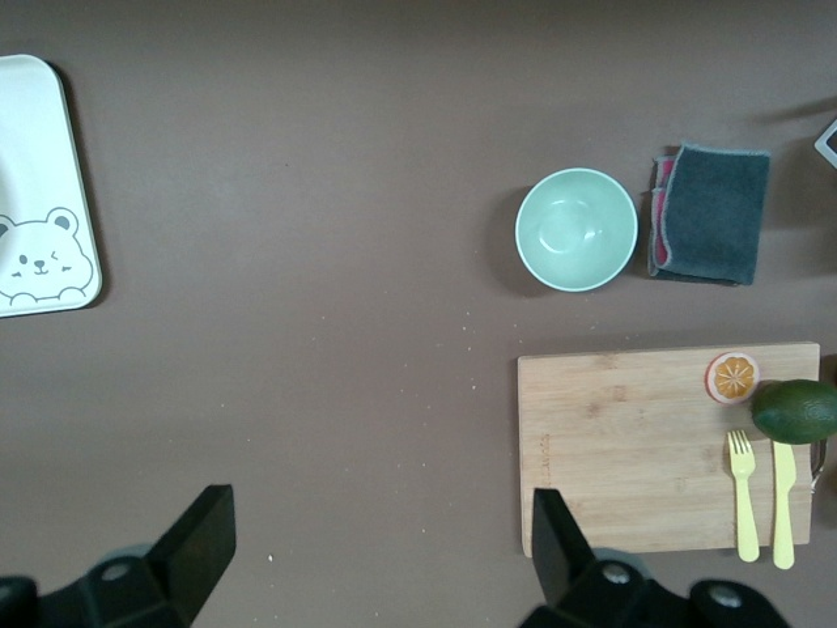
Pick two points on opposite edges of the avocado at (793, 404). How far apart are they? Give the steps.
Physical size ~ 6.3 cm
Edge pixels: (793, 380), (793, 442)
Apparent size = 442 - 380 = 62 px
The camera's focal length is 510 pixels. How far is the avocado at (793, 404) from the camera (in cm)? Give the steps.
Depth = focal length * physical size / apparent size = 510 * 6.3 / 62 = 51.8 cm
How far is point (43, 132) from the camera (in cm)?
53.8
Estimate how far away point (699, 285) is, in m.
0.552
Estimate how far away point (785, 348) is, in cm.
54.7
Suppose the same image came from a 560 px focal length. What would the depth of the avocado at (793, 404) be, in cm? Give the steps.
Depth = focal length * physical size / apparent size = 560 * 6.3 / 62 = 56.9 cm
